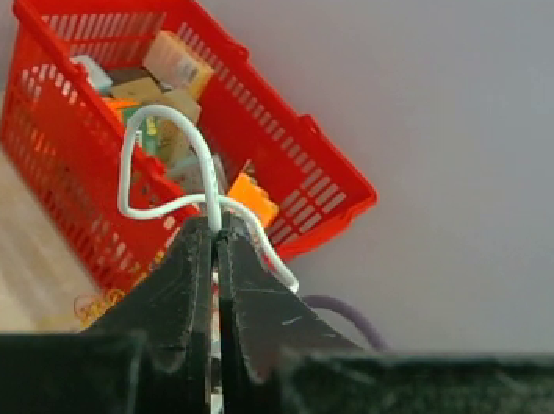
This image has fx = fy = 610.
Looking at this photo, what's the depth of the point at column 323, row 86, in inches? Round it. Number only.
35
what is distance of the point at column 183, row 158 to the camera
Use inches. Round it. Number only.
36
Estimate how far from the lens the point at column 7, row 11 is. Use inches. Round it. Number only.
32
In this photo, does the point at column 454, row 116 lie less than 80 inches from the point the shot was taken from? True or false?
true
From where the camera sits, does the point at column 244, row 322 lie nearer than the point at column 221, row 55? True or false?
true
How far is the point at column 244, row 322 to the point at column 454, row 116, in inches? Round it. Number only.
30
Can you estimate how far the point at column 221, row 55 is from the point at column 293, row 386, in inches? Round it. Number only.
36
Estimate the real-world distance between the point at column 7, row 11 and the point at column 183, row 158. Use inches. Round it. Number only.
13
